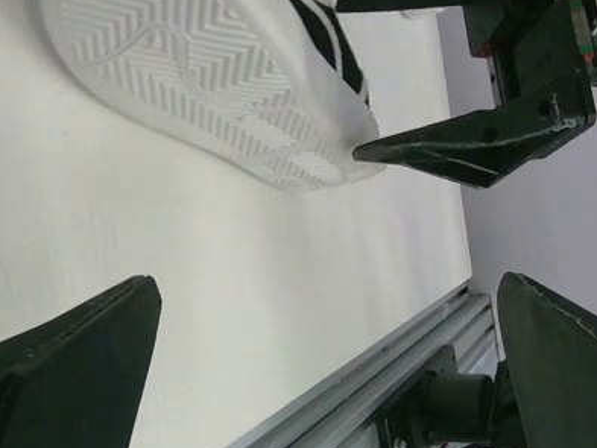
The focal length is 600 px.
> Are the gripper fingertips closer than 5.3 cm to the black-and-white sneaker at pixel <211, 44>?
no
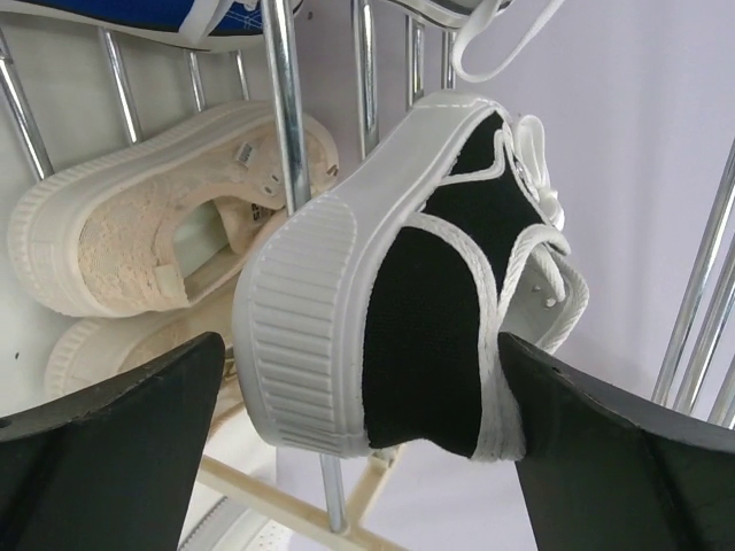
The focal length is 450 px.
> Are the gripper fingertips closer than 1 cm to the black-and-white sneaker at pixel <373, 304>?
no
